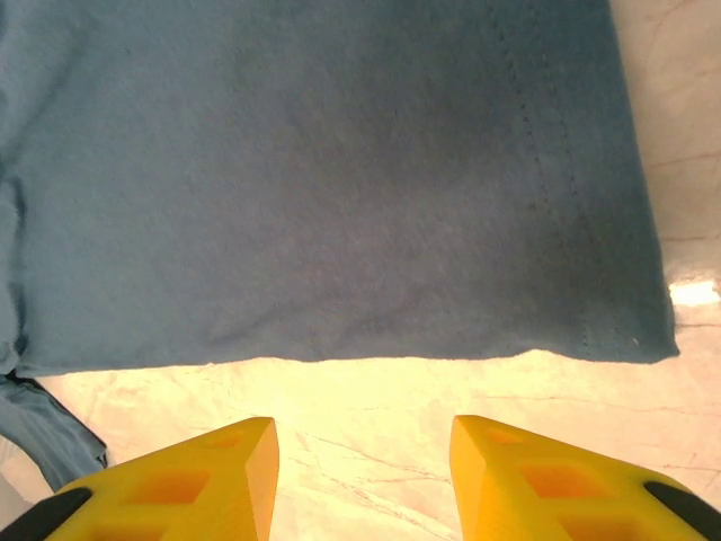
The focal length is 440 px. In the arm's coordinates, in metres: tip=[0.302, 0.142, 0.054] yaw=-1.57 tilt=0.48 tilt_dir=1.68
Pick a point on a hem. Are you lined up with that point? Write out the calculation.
Hem: pixel (613, 225)
Where the gripper would land: (432, 326)
Gap right in the picture ≈ 0.037 m
Gap up in the picture ≈ 0.039 m
Picture right, in the arm's axes = (cos(yaw), sin(yaw)) = (cos(-1.57), sin(-1.57)) = (0.001, -1.000)
Picture up, in the arm's axes = (-sin(yaw), cos(yaw)) = (1.000, 0.001)
Move = gap right × picture right + gap up × picture up = 0.037 × (0.001, -1.000) + 0.039 × (1.000, 0.001) = (0.039, -0.037) m
New position = tip + move = (0.302, 0.142) + (0.039, -0.037) = (0.341, 0.105) m
Length of the move = √(0.039² + (-0.037)²) = 0.054 m
Lined up (within 0.02 m)? 0.054 ≥ 0.02, so no
